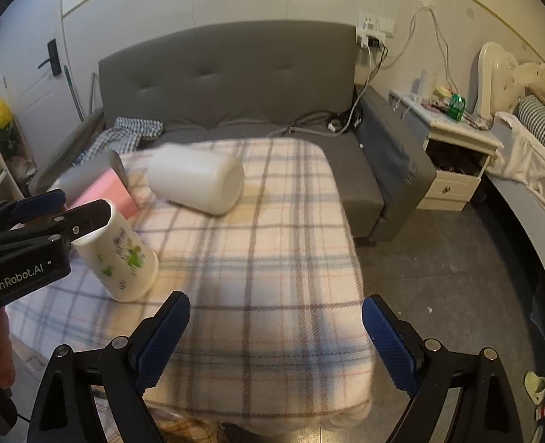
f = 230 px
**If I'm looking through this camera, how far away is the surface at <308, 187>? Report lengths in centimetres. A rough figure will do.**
Around 30 cm.

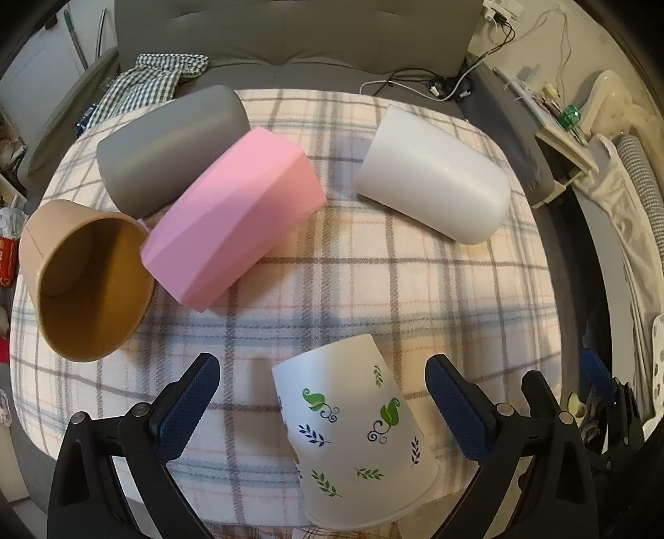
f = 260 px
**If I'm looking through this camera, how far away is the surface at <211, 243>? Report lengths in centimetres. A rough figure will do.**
Around 11 cm.

